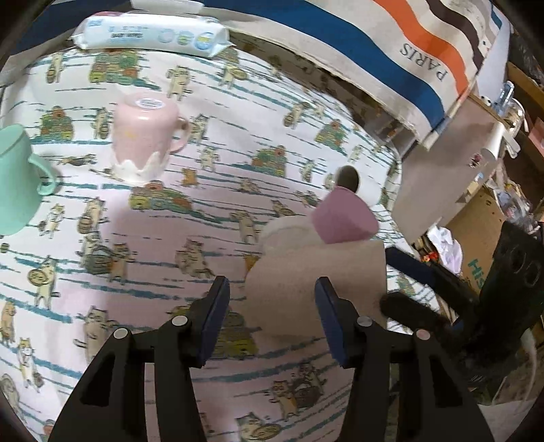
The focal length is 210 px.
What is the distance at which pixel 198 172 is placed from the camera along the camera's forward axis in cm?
28.1

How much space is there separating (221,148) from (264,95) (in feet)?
0.363

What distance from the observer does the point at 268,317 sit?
16.2cm

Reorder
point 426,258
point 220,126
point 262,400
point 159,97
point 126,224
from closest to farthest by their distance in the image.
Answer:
point 262,400, point 126,224, point 159,97, point 220,126, point 426,258

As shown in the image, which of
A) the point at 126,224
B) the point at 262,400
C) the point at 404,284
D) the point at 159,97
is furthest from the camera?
the point at 404,284

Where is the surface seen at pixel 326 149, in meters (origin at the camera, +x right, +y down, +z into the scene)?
(0.116, -0.159, 0.398)

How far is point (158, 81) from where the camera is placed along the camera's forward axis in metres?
0.195

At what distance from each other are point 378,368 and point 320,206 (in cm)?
16.0

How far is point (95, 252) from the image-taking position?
0.140 metres

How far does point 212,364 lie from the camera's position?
135 mm

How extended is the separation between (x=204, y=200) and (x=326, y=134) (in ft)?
0.880

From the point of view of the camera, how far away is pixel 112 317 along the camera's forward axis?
0.117 meters

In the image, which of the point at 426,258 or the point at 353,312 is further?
the point at 426,258

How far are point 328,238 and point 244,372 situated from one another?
139mm

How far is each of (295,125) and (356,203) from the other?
8.16 inches

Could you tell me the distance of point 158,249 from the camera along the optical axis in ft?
0.586

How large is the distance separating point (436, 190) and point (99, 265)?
0.678m

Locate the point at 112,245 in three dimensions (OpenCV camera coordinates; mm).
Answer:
(-149, 18, 154)

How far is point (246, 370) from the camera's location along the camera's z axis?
14.4 cm

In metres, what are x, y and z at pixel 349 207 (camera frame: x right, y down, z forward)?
(0.073, -0.018, 0.183)

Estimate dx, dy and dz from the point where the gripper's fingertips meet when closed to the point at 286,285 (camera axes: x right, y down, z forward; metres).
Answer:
(0.012, 0.008, 0.017)

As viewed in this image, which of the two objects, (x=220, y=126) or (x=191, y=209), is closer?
(x=191, y=209)

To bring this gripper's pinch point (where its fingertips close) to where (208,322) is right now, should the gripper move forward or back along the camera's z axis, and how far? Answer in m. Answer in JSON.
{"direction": "back", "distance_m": 0.051}

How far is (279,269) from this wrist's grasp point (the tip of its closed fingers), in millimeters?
26

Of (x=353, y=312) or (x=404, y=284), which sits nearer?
(x=353, y=312)

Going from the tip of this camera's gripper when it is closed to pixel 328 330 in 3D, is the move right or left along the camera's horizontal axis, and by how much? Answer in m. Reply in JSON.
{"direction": "right", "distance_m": 0.027}

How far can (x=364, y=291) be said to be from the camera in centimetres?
12.1
